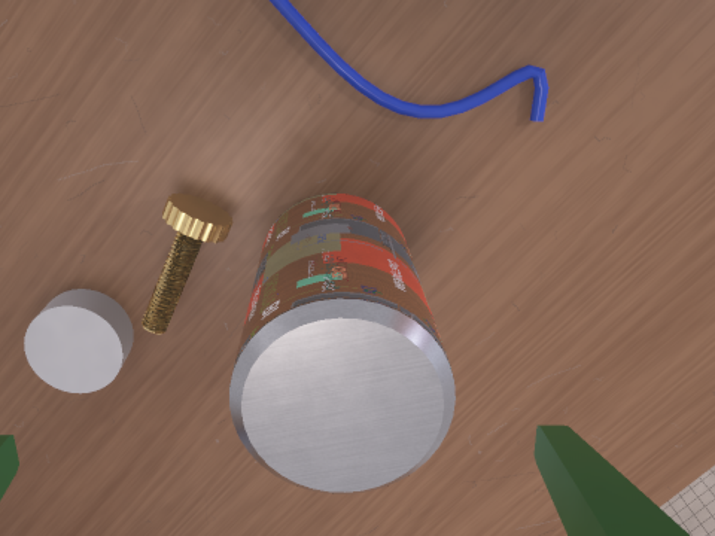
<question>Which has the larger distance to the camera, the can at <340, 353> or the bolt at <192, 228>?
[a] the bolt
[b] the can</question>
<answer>[a]</answer>
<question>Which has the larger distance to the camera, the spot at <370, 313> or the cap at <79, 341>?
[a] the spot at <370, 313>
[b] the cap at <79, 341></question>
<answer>[b]</answer>
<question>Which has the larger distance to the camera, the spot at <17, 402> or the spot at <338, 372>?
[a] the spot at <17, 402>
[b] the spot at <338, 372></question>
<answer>[a]</answer>
